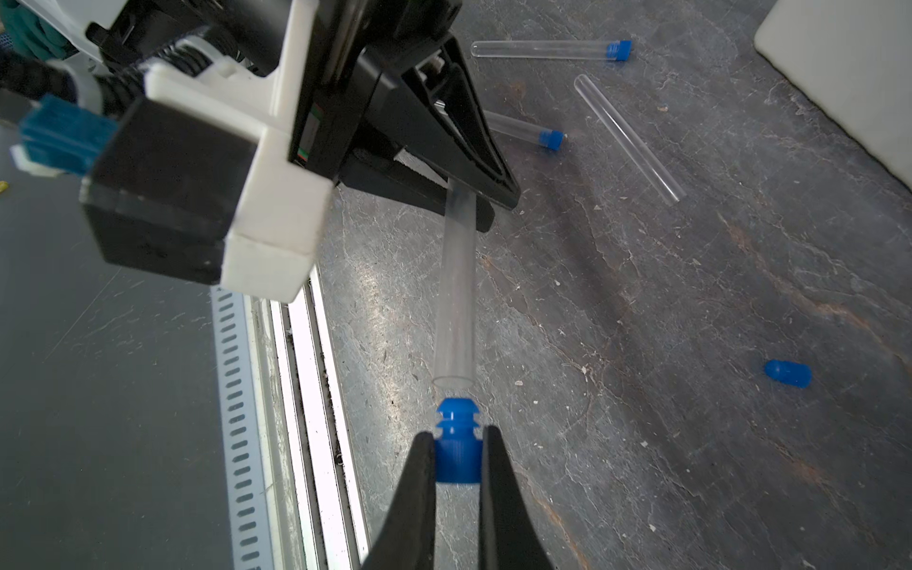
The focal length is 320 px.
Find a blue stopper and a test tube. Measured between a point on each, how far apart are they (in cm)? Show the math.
Blue stopper: pixel (457, 446), depth ≈ 8.8 cm
Test tube: pixel (565, 48), depth ≈ 33.9 cm
Offset across the image ≈ 29.5 cm
Depth offset = 33.9 − 8.8 = 25.1 cm
Distance = √(offset across the image² + depth offset²) = √(29.5² + 25.1²) = 38.7 cm
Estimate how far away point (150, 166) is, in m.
0.070
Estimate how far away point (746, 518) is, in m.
0.227
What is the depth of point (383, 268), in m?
0.322
